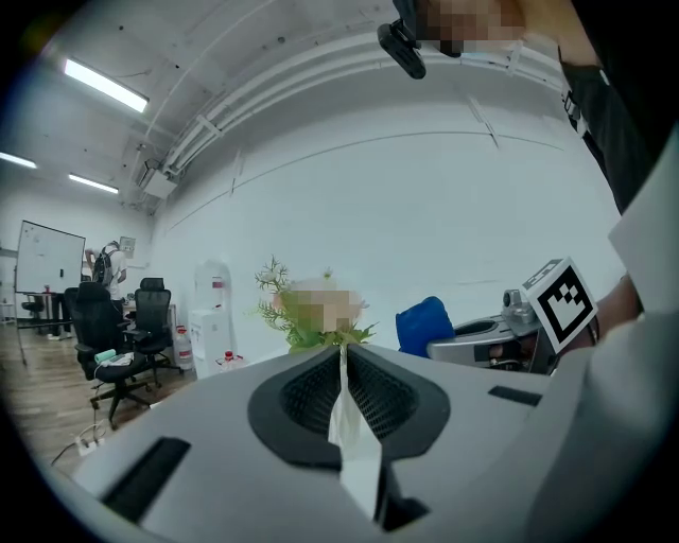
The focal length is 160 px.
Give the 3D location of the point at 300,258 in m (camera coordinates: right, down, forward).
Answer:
(-0.304, -0.082, 1.168)

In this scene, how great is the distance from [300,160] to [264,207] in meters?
0.544

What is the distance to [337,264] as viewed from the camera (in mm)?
1063

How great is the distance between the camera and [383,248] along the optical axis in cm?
96.5

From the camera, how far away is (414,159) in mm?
923

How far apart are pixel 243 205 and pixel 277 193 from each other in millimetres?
487

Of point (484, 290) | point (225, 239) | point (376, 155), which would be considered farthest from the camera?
point (225, 239)

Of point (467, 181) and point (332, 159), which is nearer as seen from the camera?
point (467, 181)

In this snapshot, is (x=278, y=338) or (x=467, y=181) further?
(x=278, y=338)

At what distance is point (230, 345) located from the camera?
1.325 metres

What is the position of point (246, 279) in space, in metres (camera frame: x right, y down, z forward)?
(-0.873, 0.095, 1.348)

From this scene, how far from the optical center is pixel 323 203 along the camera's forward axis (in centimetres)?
114.6

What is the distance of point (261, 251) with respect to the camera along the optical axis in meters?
1.313

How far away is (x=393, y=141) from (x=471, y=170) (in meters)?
0.596

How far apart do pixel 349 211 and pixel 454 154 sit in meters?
0.849

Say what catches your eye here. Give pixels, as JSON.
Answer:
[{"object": "plant", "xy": [308, 314]}]

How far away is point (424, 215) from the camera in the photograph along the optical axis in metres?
0.884

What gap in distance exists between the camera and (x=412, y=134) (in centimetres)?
93.5
